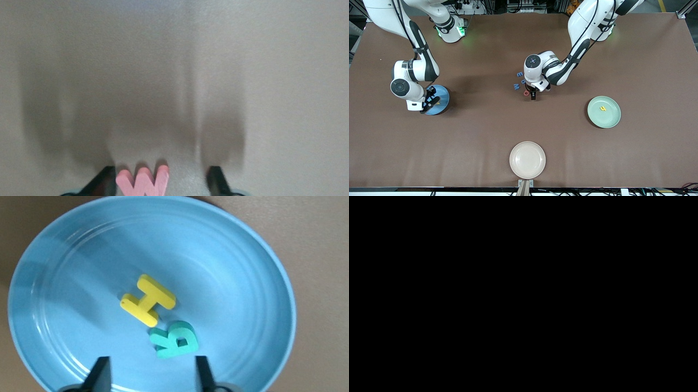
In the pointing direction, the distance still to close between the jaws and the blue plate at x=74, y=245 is 0.014 meters.
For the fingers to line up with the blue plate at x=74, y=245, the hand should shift 0.051 meters left.
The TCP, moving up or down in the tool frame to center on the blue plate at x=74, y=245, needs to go 0.077 meters up.
